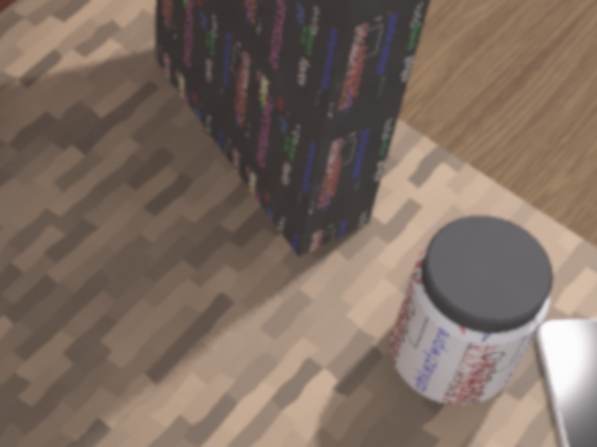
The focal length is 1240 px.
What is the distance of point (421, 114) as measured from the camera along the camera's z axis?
1.959 metres

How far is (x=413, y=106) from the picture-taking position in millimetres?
1967

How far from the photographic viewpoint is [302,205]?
789 millimetres

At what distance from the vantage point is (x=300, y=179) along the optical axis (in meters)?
0.775

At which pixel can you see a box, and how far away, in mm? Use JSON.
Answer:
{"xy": [298, 1], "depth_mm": 681}

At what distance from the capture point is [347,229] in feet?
2.753

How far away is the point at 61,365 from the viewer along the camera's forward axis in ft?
2.519

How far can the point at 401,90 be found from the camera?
0.735m

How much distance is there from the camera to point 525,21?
208.9cm
